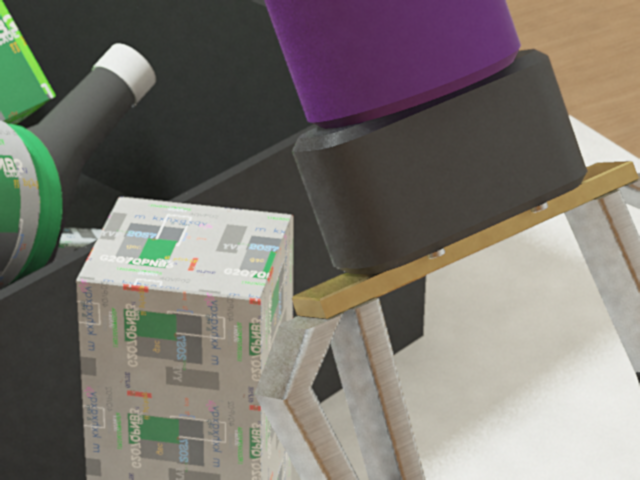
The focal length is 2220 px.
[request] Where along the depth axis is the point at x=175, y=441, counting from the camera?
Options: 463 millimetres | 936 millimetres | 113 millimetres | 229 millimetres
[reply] 936 millimetres
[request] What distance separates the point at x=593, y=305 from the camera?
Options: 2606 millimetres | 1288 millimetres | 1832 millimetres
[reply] 1288 millimetres
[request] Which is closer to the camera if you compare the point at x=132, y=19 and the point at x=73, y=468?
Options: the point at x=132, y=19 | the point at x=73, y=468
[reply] the point at x=73, y=468
